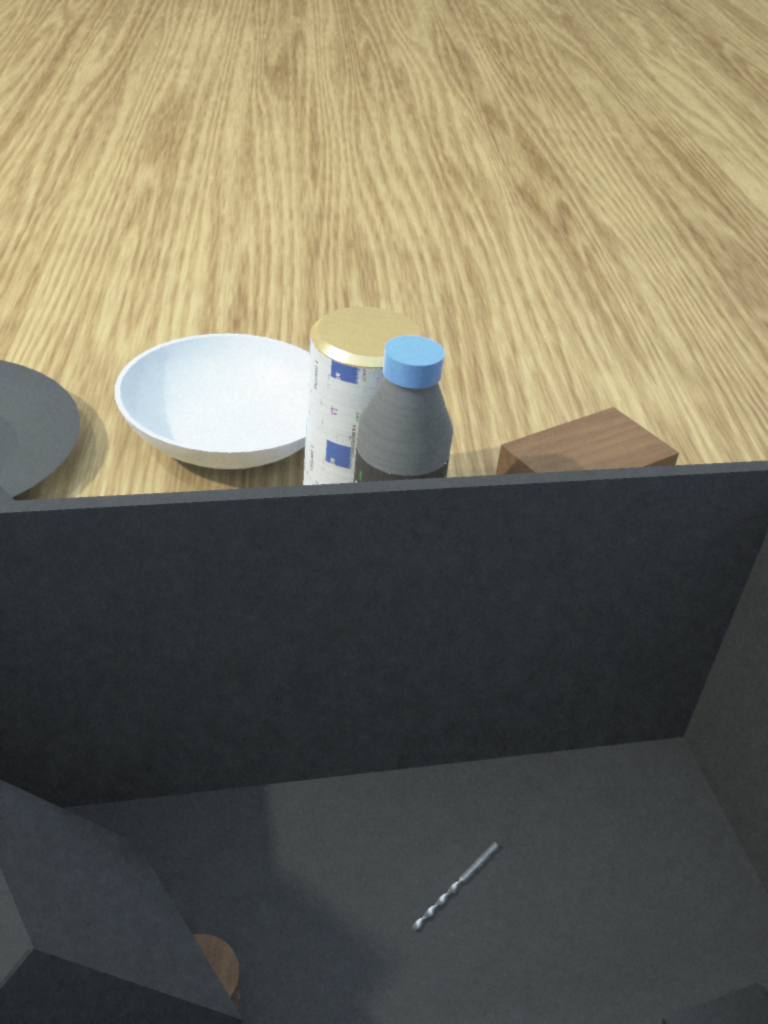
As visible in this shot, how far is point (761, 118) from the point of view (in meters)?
1.39

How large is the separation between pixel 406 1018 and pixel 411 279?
65.3 centimetres

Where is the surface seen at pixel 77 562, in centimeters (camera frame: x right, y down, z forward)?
(-11.1, 1.8, 36.9)

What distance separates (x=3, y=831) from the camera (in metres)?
0.31

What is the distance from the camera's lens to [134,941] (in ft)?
1.02

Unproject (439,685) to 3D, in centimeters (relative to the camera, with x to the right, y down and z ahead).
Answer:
(2.5, 7.7, 45.3)

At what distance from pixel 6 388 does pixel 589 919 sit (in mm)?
502

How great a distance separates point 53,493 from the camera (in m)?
0.63

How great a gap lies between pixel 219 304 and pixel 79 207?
23.2 cm

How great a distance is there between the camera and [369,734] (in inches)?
18.28

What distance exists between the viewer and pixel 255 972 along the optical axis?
402mm

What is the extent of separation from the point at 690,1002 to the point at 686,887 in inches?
2.05

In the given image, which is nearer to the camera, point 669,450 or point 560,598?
point 560,598

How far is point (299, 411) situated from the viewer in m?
0.71

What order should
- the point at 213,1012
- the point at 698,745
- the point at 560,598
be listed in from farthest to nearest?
the point at 698,745 > the point at 560,598 > the point at 213,1012

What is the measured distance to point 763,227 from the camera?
1.08 metres

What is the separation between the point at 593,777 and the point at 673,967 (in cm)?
9.5

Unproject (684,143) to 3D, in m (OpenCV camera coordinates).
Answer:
(0.375, -0.460, 1.278)

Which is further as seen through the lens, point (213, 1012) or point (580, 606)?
point (580, 606)

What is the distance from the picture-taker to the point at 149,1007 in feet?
0.96

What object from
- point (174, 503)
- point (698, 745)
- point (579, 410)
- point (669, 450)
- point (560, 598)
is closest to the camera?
point (174, 503)

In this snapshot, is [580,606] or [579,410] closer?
[580,606]

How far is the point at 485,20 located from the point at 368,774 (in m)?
1.55
